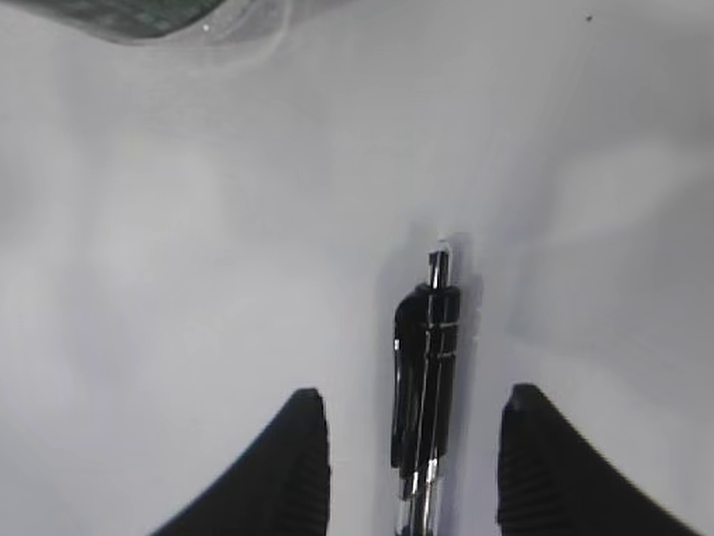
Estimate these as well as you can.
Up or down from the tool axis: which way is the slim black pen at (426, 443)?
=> down
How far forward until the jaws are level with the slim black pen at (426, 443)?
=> ~3.9 centimeters
